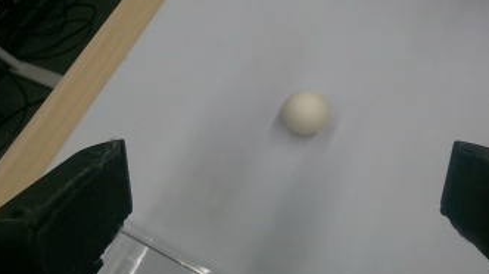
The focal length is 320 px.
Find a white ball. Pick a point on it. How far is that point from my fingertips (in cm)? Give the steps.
Where the fingertips would meet: pixel (285, 151), depth ≈ 11.4 cm
White ball: pixel (304, 114), depth ≈ 27.3 cm
Forward = object depth - fingertip depth = 27.3 - 11.4 = 15.9 cm
Right of the fingertips ≈ 3.0 cm
Down from the fingertips ≈ -2.1 cm
Total distance = sqrt(forward^2 + right^2 + down^2) = sqrt(15.9^2 + 3.0^2 + (-2.1)^2) = 16.3 cm
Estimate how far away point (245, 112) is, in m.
0.328
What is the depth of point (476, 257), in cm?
23.4
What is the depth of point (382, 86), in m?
0.309
